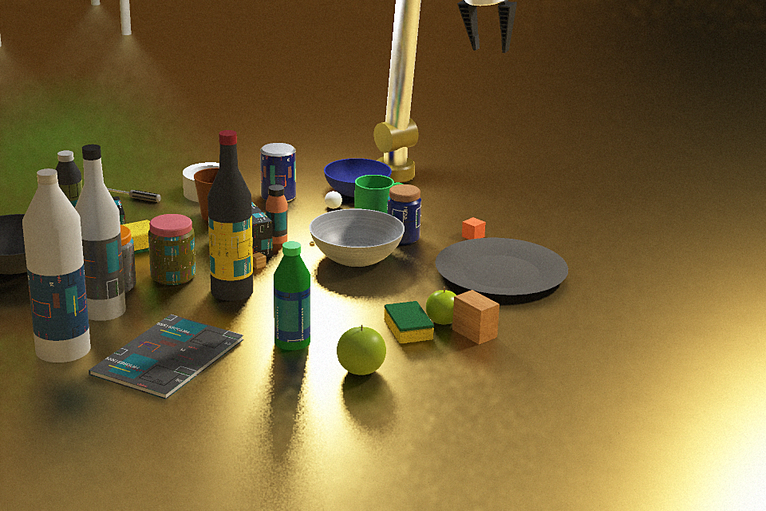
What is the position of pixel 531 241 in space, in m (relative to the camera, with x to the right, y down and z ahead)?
(0.295, -0.028, 2.541)

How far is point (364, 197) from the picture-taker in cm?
254.6

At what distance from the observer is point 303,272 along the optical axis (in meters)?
2.078

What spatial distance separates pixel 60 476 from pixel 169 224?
2.081 ft

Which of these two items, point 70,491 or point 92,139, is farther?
point 92,139

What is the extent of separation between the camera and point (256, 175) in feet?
9.271

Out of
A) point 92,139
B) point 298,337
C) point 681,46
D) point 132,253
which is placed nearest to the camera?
point 298,337

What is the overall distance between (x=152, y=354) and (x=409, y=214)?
63.2 cm

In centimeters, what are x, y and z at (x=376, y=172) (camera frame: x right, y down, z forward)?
(-1.5, -18.1, 278.5)

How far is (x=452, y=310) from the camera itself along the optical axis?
2185mm

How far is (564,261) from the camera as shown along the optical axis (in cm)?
241.9

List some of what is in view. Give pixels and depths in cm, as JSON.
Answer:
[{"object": "block", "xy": [475, 317], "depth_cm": 214.1}, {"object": "bottle", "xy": [292, 299], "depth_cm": 208.1}]

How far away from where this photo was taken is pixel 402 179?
9.184 feet

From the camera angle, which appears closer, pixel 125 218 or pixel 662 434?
pixel 662 434

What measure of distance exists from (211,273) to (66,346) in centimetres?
32.0

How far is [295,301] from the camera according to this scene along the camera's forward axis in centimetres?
208.3

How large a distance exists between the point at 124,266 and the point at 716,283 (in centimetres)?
108.7

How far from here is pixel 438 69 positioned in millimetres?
3589
